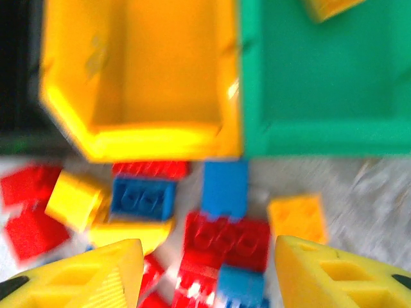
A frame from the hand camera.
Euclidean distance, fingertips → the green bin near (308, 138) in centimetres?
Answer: 10.3 cm
